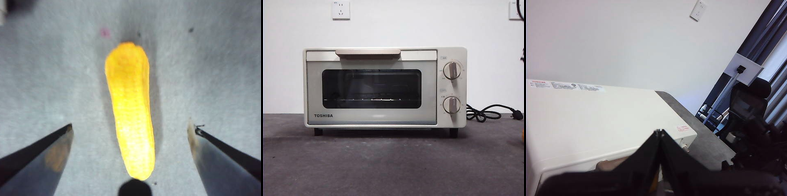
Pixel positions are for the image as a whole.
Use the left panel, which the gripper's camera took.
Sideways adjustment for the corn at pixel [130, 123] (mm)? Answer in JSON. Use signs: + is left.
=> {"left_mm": 2}
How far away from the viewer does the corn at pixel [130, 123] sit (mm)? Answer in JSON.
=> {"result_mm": 174}
